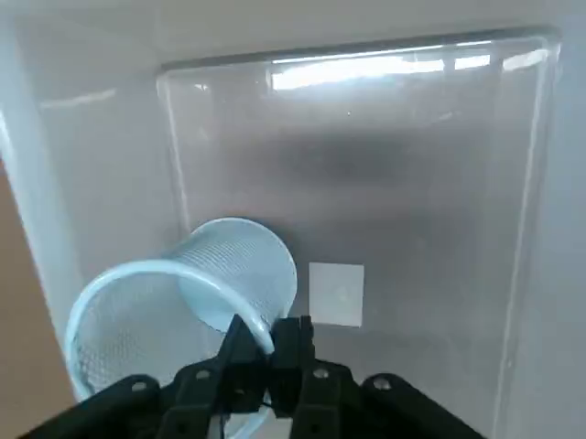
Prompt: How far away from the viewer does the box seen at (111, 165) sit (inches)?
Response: 7.3

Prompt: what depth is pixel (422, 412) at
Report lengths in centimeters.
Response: 8.8

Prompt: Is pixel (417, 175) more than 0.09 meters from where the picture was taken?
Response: Yes

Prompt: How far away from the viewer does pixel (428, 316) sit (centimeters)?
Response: 23.0

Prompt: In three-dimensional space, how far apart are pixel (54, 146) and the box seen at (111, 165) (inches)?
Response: 1.3

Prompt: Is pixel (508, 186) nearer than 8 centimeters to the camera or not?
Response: No

